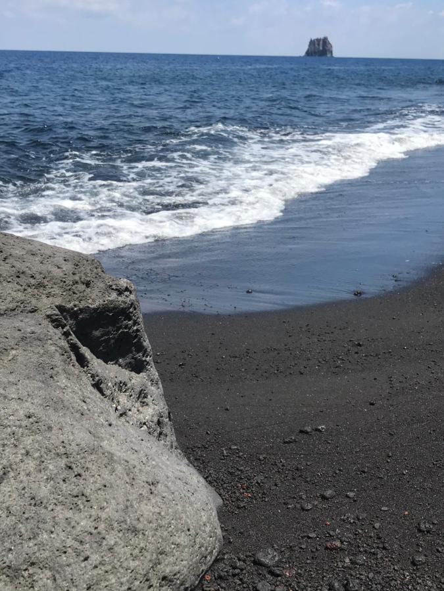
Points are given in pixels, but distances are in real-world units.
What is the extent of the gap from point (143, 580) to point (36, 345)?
4.12 ft

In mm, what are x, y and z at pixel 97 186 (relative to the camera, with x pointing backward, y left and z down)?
(-12242, 2530, -2203)

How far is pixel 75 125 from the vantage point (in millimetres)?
20141

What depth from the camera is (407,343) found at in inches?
233

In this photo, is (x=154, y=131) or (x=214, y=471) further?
(x=154, y=131)

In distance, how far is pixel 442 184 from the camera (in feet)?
42.4

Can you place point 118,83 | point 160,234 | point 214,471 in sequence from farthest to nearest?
point 118,83 > point 160,234 > point 214,471

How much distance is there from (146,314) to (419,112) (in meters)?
25.7

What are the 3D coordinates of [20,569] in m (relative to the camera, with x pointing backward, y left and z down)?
(-2.28, 0.76, 1.03)

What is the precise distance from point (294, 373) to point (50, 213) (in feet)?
20.8

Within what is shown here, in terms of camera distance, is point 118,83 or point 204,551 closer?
point 204,551

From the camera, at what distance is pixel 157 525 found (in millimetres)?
2623

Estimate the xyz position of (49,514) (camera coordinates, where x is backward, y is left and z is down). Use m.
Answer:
(-2.41, 0.69, 0.87)

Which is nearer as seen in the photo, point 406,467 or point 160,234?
point 406,467

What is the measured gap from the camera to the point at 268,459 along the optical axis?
4180 millimetres

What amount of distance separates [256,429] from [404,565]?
1.52 m

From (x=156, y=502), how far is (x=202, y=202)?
29.0 feet

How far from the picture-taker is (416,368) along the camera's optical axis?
214 inches

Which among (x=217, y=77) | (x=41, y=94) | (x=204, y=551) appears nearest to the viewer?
(x=204, y=551)

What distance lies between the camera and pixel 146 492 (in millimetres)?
2709

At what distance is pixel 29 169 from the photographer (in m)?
13.7

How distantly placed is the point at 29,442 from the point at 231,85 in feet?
141

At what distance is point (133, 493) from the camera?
265cm
